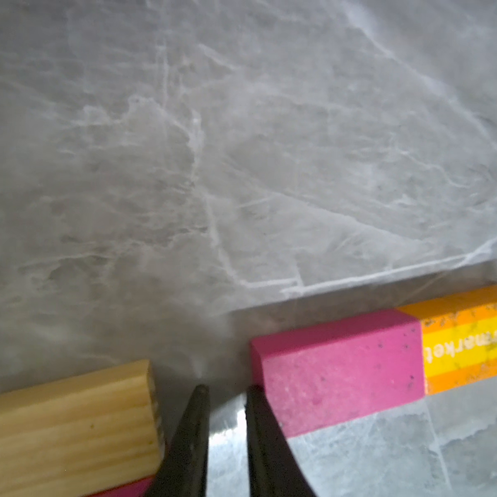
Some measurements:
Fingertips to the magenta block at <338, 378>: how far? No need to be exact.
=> 4cm.
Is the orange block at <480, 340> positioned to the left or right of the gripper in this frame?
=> Right.
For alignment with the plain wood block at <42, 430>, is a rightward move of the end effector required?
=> No.
